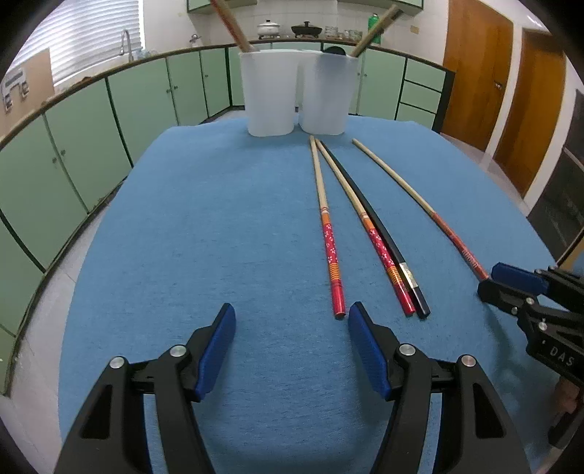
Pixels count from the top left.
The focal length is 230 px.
> Estimate depth: the spot at (x=220, y=201). Round it. Spell it out.
Nineteen centimetres
> Give me the range from the camera to the black chopstick at (x=392, y=244). Round it. Spell it out.
Fifteen centimetres
> Looking at this photo, is the spot at (x=417, y=186) farther from the camera than the spot at (x=351, y=112)? (Y/N)
N
> How much extra distance from the camera does the spot at (x=277, y=253) have compared with the spot at (x=253, y=352)? Round it. Spell it out.
Four centimetres
